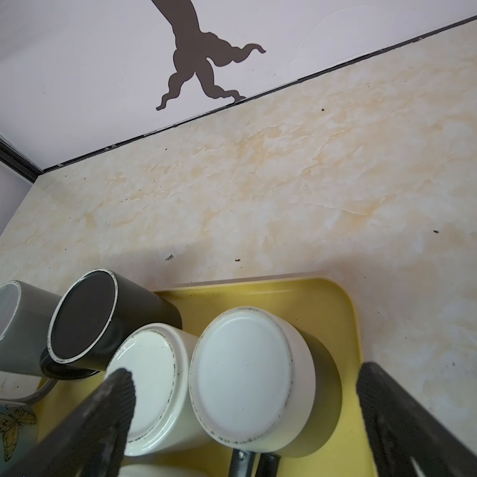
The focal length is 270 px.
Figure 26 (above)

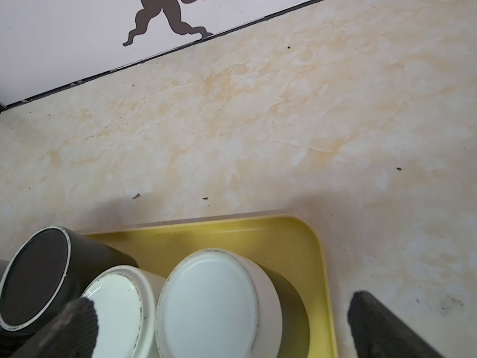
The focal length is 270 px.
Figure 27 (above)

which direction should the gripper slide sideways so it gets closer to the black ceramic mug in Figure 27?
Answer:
left
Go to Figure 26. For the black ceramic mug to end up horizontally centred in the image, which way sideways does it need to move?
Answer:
right
